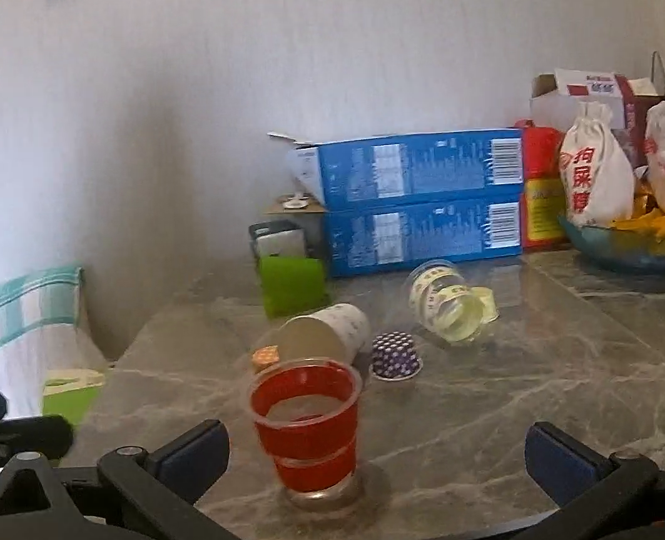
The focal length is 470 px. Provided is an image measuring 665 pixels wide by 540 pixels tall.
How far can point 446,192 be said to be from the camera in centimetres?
69.0

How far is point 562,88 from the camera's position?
0.791 meters

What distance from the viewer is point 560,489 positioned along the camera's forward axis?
3.75 inches

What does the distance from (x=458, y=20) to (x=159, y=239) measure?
0.788 metres

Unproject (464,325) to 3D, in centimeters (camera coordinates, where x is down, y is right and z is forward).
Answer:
(5.5, 13.2, 45.1)

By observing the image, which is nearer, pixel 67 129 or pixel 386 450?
pixel 386 450

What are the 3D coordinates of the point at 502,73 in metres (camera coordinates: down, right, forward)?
(-0.435, 0.355, 0.897)

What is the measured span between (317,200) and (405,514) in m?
0.564

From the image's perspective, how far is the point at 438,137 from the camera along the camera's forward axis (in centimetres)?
66.6

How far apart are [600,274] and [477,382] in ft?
1.081

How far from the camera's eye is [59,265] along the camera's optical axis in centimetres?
96.2

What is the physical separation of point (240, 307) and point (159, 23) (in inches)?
25.52

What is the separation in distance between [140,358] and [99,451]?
0.646 feet

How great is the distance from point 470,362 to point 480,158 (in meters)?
0.374

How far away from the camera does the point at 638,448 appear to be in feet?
0.853

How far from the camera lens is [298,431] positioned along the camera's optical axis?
25.6 centimetres

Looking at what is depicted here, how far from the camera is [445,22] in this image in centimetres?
86.6

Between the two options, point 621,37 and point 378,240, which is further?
point 621,37

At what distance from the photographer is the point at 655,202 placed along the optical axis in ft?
1.932

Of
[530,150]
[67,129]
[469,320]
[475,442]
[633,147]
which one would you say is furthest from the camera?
[67,129]

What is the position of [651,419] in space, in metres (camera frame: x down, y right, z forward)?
(0.111, 0.245, 0.284)

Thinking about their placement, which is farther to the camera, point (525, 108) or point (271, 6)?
point (525, 108)

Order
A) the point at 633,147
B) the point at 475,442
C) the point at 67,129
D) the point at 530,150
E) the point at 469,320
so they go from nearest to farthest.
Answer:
the point at 475,442 → the point at 469,320 → the point at 530,150 → the point at 633,147 → the point at 67,129
